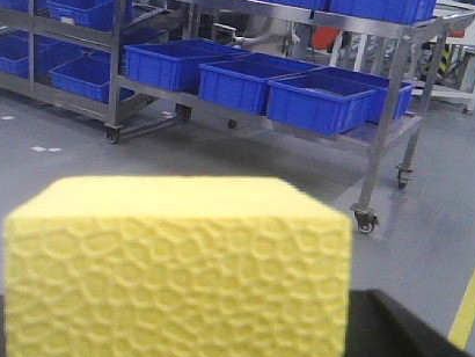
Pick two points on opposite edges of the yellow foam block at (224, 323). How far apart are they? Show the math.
True size ≈ 5.1 cm
Edges: (5, 323), (346, 323)
Apparent size = 346 − 5 = 341 px
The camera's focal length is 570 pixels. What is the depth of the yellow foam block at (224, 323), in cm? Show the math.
Depth = focal length × true size / apparent size = 570 × 5.1 / 341 = 8.5 cm
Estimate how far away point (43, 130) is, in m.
3.10
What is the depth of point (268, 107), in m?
2.41
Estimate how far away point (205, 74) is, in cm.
252.7
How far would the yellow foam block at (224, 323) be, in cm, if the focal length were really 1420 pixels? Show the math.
Depth = focal length × true size / apparent size = 1420 × 5.1 / 341 = 21.2 cm
